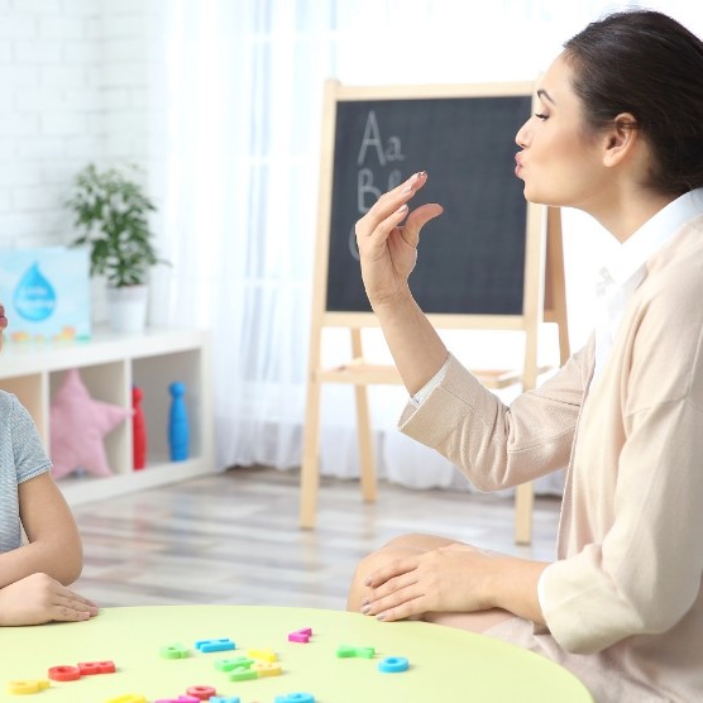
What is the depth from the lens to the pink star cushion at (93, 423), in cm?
499.2
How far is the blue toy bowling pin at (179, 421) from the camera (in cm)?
536.3
